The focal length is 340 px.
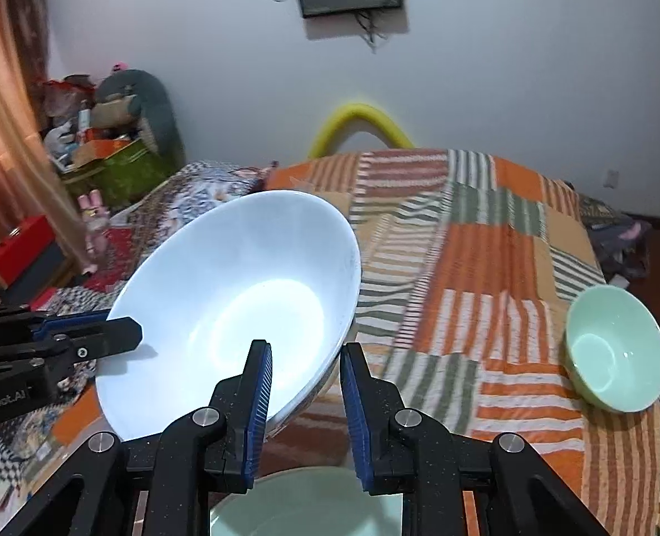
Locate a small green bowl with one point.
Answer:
[615, 349]

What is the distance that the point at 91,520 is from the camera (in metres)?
0.038

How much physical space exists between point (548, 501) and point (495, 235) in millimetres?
522

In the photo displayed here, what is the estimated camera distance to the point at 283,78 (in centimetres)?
133.2

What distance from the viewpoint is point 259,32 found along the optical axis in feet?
3.940

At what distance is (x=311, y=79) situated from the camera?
1.313 metres

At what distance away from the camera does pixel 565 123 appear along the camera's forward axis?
1167 millimetres

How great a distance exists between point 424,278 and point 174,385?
35.4 cm

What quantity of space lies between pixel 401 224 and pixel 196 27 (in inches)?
54.59

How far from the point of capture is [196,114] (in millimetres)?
1498

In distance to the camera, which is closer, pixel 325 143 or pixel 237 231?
pixel 237 231

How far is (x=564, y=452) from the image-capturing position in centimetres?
21.9

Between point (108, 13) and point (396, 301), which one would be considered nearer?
point (396, 301)

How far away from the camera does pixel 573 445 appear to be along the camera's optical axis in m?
0.221

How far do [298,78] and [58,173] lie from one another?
4.137ft

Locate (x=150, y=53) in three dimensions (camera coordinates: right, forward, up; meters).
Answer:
(-0.869, 1.297, 1.078)

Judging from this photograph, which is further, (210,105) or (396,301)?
(210,105)

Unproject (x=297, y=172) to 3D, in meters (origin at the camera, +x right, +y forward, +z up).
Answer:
(-0.078, 0.819, 0.233)
